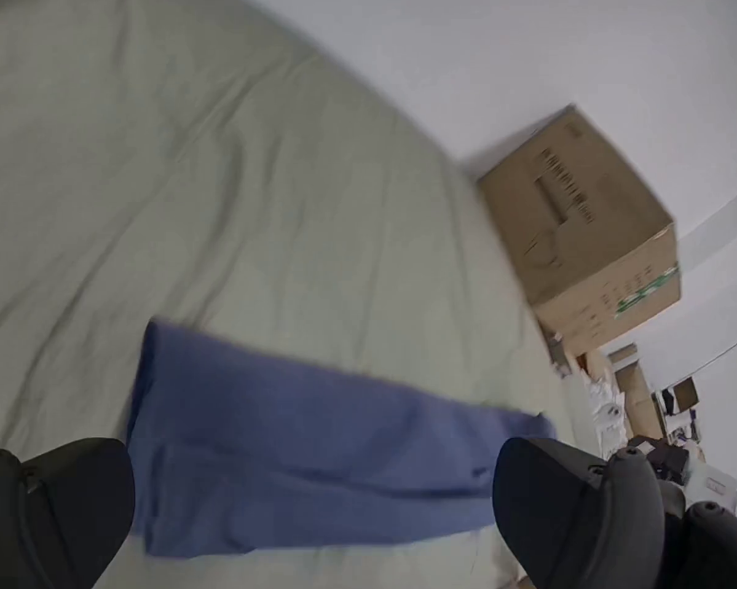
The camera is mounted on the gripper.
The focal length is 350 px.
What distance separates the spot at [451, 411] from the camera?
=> approx. 41 cm
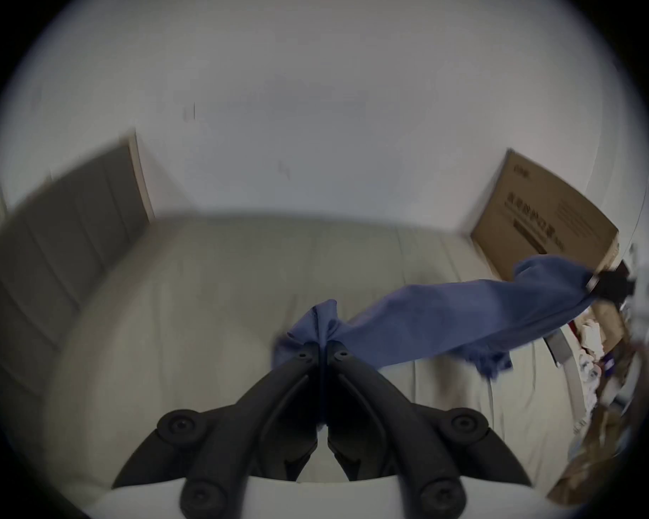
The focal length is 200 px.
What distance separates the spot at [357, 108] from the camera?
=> approx. 50 cm
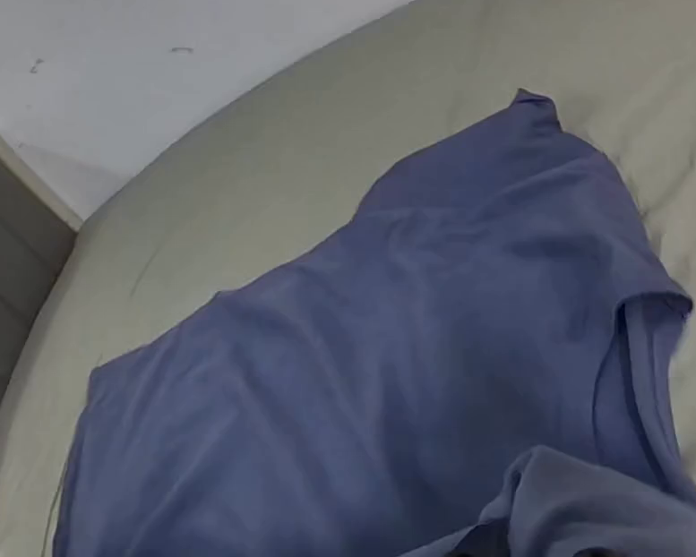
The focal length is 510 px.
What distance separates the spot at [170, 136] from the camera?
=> approx. 119 cm
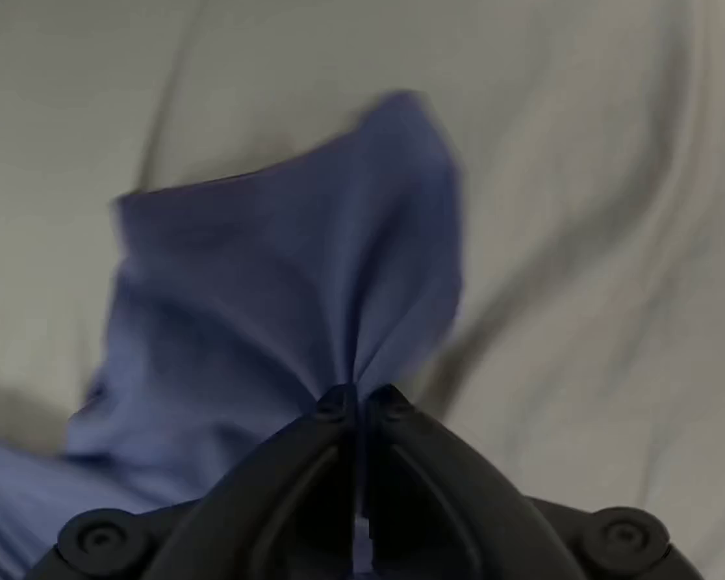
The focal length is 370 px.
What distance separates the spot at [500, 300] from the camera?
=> approx. 11 cm
